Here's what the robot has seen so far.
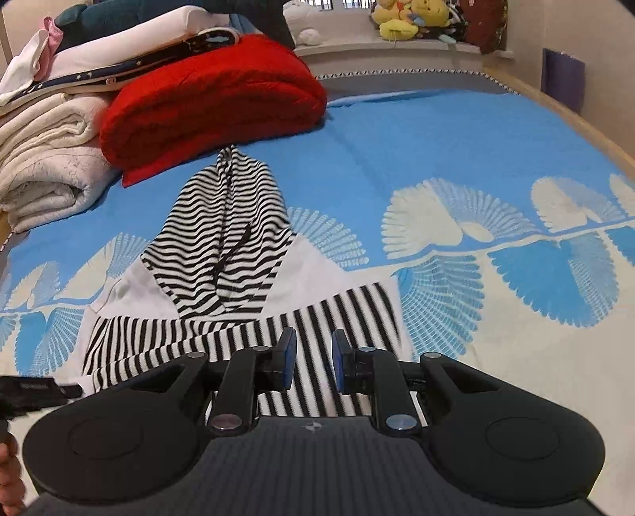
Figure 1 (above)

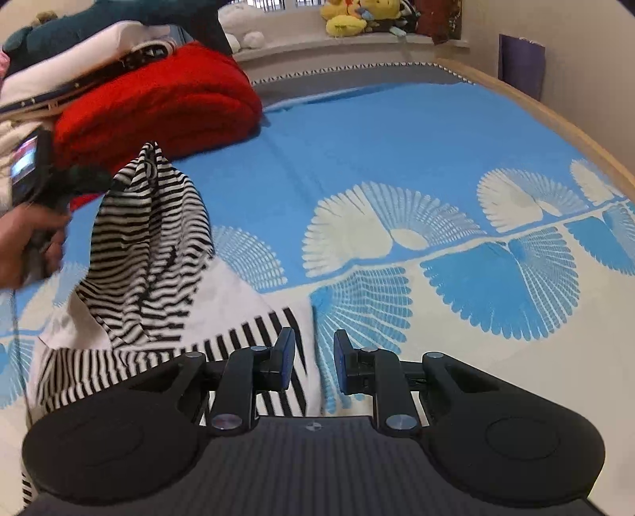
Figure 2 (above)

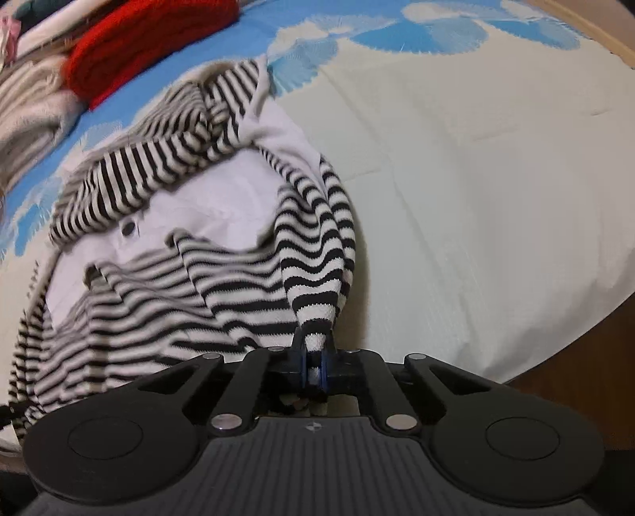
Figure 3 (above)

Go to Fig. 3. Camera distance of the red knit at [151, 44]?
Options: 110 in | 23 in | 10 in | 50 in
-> 23 in
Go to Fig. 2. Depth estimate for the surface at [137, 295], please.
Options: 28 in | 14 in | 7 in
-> 14 in
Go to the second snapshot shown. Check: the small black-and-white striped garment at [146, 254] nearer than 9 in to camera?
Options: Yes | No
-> No
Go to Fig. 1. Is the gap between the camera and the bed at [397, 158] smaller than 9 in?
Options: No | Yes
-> No
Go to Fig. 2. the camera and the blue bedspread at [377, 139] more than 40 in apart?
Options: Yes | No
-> No
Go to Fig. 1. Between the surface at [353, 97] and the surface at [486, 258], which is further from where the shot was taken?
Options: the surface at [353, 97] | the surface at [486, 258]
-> the surface at [353, 97]
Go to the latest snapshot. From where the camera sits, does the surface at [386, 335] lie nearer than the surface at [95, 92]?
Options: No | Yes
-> Yes
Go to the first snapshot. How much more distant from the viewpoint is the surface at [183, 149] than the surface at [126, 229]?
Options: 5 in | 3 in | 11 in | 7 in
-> 5 in
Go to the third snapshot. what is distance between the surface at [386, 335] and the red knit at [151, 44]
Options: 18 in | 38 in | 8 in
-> 38 in
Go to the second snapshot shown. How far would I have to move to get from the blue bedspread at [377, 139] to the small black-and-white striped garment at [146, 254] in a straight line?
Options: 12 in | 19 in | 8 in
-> 19 in
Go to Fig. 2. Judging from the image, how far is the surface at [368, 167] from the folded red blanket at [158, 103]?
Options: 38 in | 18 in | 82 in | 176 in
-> 18 in
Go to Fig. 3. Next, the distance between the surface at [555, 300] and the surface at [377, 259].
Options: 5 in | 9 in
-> 5 in
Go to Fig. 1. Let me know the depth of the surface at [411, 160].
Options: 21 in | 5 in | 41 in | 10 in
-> 21 in
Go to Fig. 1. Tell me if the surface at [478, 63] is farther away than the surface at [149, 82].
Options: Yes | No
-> Yes
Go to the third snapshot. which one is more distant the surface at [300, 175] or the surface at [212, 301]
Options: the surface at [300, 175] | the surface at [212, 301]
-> the surface at [300, 175]
